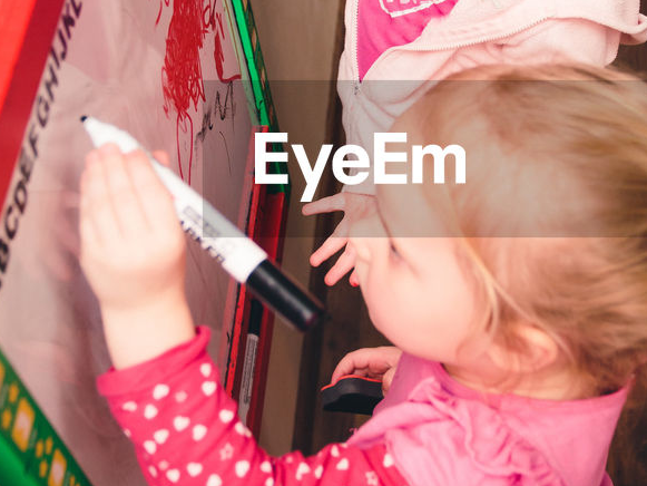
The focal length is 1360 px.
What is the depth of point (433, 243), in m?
0.698
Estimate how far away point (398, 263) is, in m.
0.717
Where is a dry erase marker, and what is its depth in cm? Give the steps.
Location: (221, 239)
Edge pixels: (84, 118), (315, 321)
Span in the image = √((315 - 84)² + (321 - 118)²) = 308 px
Physical span ≈ 14.2 cm
Distance from the camera = focal length · physical span / span in the image = 1360 · 14.2 / 308 = 62.7 cm
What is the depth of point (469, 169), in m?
0.696
